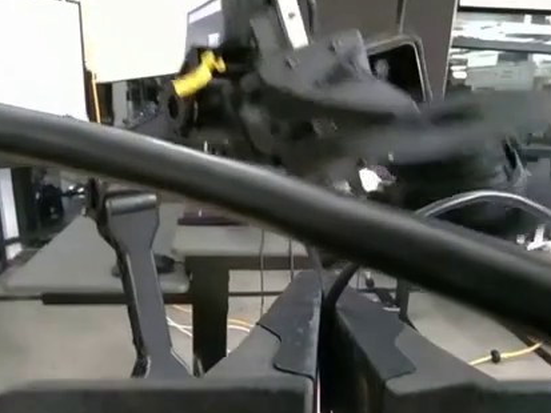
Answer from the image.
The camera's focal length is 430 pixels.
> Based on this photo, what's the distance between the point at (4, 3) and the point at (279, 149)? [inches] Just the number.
112.1
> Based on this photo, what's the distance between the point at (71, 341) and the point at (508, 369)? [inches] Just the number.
87.5
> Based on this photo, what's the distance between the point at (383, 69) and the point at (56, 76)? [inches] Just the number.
115.2
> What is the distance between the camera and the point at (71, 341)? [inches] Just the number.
86.4
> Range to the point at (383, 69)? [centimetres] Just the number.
26.7
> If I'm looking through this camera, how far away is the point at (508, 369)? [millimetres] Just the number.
2124
